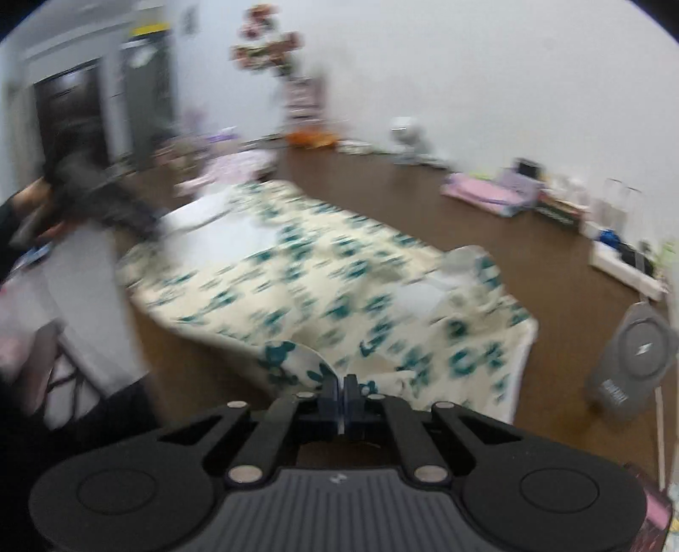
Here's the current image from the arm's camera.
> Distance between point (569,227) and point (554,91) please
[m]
0.310 metres
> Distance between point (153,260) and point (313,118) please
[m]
0.880 metres
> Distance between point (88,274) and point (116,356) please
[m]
1.013 metres
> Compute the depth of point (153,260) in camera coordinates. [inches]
13.8 inches
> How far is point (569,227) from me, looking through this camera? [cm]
49.2 centimetres
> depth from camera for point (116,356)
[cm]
113.9 centimetres
